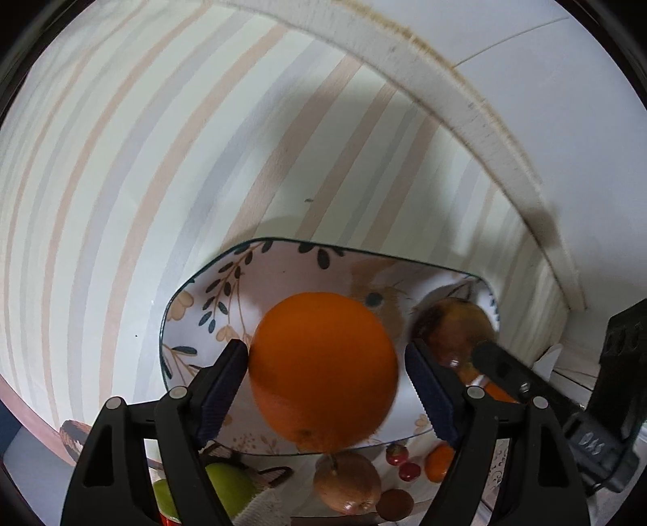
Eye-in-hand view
[request] What distance is the spot at (473, 311) from the camera at in metres?
[reply] 0.146 metres
[request] Is the spot at (187, 186) or is the large orange at (324, 376) the farther one from the camera?
[reply] the spot at (187, 186)
[request] Determine the additional camera distance of the spot at (386, 251) over the spot at (388, 355). In metres, please.
[reply] 0.082 metres
[request] How far does the striped cloth at (121, 202) lie from the point of view of this shot in metres?
[reply] 0.115 metres
[request] Camera distance of the floral plate at (194, 291) in metres?
[reply] 0.116 metres
[request] Checking: how far is the large orange at (324, 376) from the striped cloth at (121, 202) in metres?
[reply] 0.157 metres
[request] How far from the floral plate at (194, 291) is the spot at (187, 186) in metres?
[reply] 0.066 metres
[request] Need depth of the spot at (402, 247) from the camera. In metres, please.
[reply] 0.178 metres
